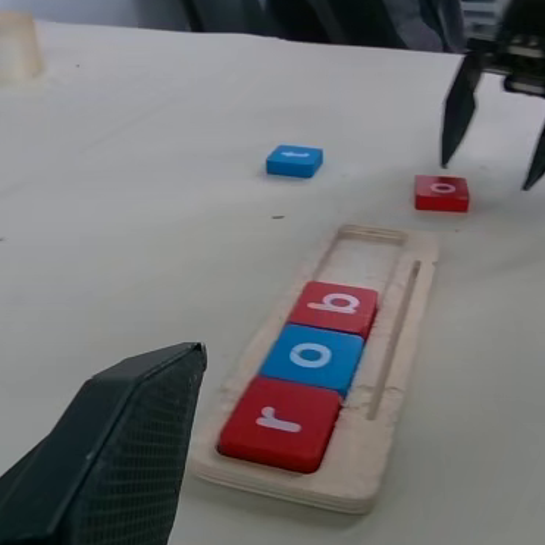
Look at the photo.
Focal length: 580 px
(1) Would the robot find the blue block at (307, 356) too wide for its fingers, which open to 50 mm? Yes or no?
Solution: no
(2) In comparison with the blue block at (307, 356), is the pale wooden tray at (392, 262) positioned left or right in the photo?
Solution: right
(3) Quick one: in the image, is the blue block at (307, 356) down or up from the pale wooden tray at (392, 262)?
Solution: down
